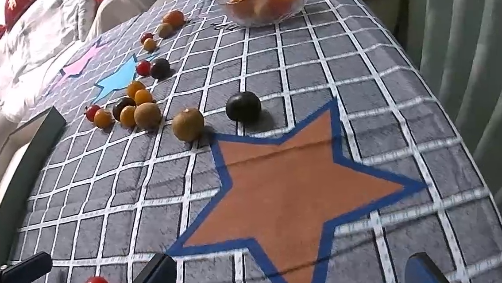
Question: To bring the orange star toward the tan round fruit at (189, 122), should the gripper drag it rightward in the image?
Answer: no

Question: After rotating the photo 90 degrees counterclockwise, is the tan round fruit at (189, 122) higher or lower than the orange star?
Answer: lower

